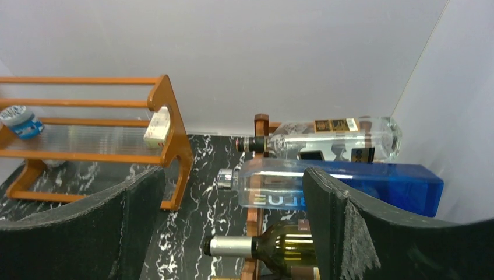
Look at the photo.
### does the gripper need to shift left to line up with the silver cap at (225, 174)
yep

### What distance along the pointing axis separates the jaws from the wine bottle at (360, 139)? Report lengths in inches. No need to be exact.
~7 in

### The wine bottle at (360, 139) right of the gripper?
yep

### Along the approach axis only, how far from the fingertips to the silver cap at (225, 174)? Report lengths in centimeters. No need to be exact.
~13 cm

